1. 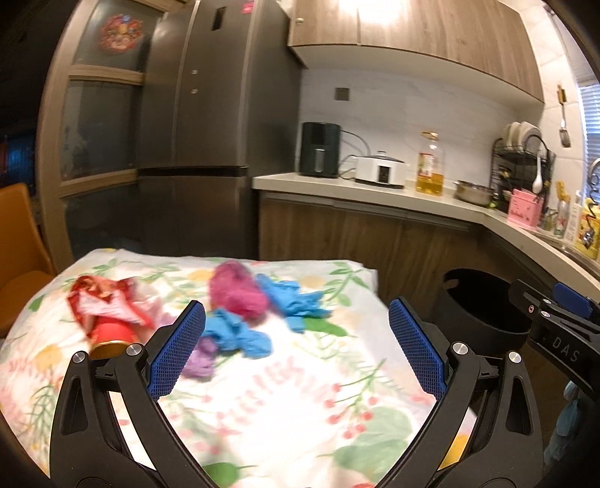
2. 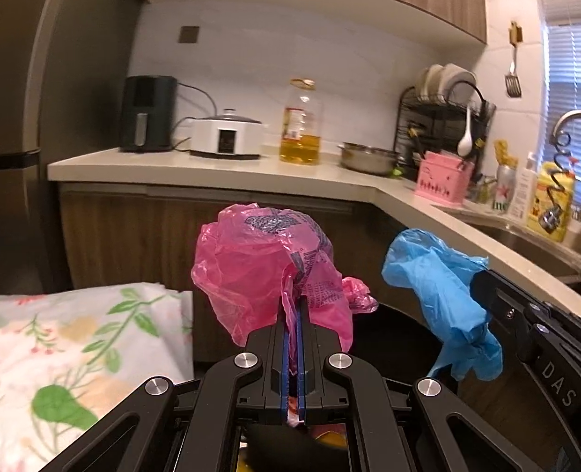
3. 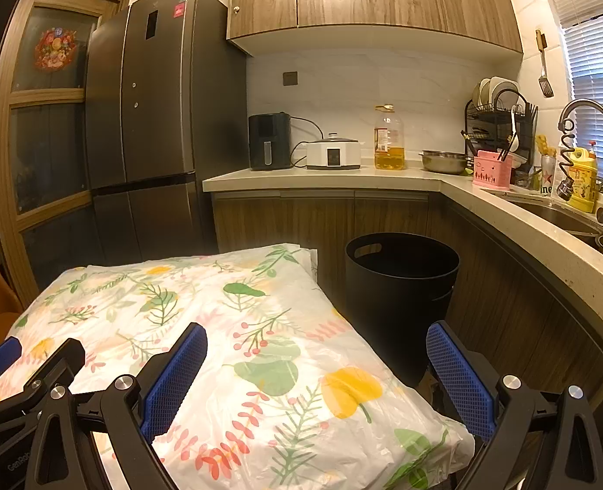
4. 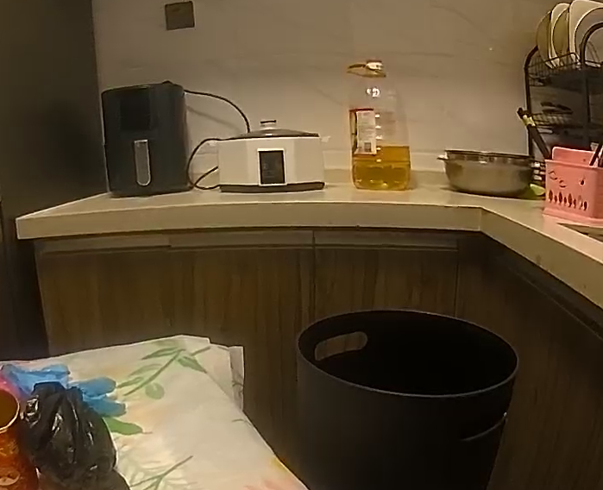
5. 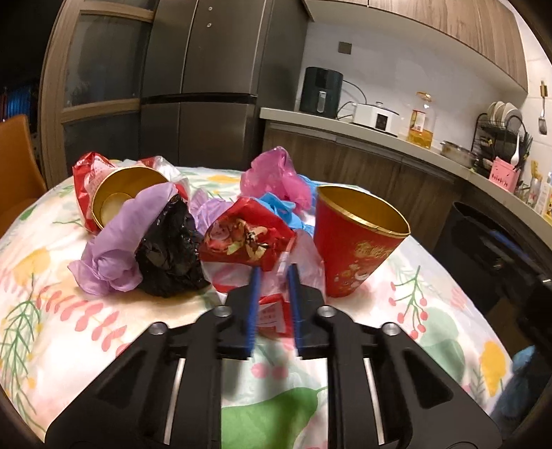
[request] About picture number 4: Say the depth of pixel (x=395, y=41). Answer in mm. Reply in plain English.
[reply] Close to 1523 mm.
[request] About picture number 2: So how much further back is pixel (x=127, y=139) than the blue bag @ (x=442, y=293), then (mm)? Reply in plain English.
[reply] 742 mm, approximately.
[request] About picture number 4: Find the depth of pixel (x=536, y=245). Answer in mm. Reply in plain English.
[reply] Depth: 727 mm.
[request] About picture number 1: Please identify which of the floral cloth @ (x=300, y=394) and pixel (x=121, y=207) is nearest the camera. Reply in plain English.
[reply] The floral cloth @ (x=300, y=394) is the nearer one.
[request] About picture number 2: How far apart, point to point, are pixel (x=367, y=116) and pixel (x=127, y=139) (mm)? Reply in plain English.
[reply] My estimate is 1063 mm.
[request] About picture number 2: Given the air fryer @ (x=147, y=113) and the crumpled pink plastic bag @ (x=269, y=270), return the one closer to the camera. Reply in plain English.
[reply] Should be the crumpled pink plastic bag.
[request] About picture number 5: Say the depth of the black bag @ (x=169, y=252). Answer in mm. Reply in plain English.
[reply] The black bag @ (x=169, y=252) sits about 121 mm away.
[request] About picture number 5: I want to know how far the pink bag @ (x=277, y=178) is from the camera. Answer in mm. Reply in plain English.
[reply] It's about 247 mm away.
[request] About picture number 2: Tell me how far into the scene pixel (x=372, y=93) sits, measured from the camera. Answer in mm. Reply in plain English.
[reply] About 1216 mm from the camera.
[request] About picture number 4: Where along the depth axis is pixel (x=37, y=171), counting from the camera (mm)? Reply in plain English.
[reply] I'd estimate 1160 mm.
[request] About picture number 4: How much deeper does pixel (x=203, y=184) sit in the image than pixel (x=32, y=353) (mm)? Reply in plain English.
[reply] Around 424 mm, I think.
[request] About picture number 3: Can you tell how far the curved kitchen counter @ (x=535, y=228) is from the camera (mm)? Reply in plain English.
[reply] About 330 mm.
